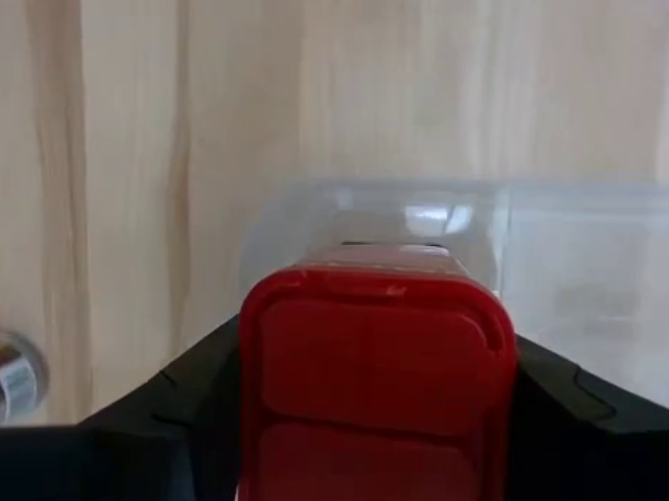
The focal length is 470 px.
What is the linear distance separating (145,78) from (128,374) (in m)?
0.133

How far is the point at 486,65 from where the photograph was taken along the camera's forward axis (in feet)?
0.609

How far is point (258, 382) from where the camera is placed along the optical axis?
8.2 cm

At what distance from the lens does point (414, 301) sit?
77 mm

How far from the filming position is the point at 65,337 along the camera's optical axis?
0.209 metres

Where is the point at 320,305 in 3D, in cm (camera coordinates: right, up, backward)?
(-0.3, -0.9, -7.8)

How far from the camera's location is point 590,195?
0.626 ft

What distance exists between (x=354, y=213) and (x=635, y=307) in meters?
0.121

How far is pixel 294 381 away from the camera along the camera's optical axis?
0.079m

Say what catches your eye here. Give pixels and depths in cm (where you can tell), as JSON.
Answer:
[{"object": "red box", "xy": [377, 380], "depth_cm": 7.8}, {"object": "clear tray", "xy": [595, 265]}]

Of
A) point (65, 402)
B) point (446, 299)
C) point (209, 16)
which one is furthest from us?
point (65, 402)

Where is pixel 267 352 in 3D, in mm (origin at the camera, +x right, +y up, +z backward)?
(-12, -18, -79)

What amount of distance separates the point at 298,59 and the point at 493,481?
16.5 cm

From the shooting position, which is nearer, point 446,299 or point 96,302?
point 446,299

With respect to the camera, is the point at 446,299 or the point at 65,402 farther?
the point at 65,402

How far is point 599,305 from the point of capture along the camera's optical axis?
19.7 cm

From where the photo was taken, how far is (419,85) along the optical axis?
7.40 inches

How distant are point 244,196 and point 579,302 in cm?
14.7
